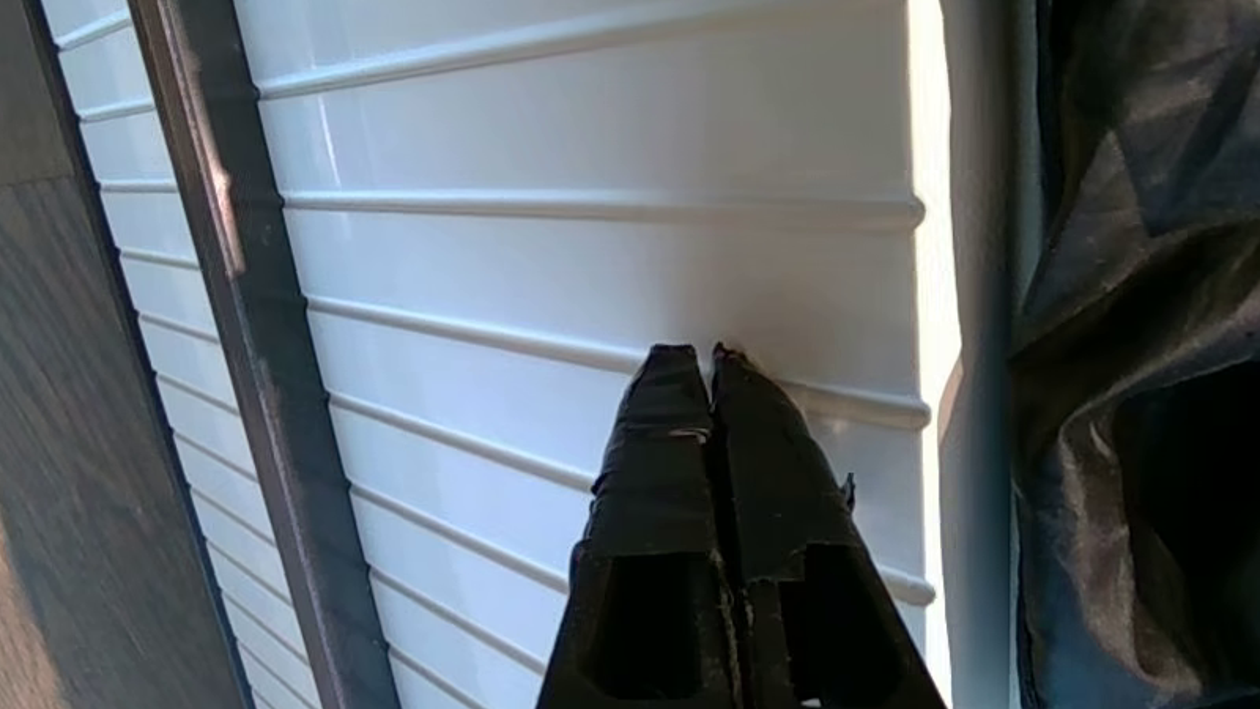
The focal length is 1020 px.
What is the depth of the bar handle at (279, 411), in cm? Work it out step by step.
True size ~ 2.0 cm
Edges: (243, 421), (329, 399)
Apparent size = sqrt((329 - 243)**2 + (421 - 399)**2) = 89 px
Depth = focal length * true size / apparent size = 1020 * 2.0 / 89 = 22.9 cm
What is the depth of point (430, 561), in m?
0.223
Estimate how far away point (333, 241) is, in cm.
21.0
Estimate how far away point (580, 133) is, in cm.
14.0
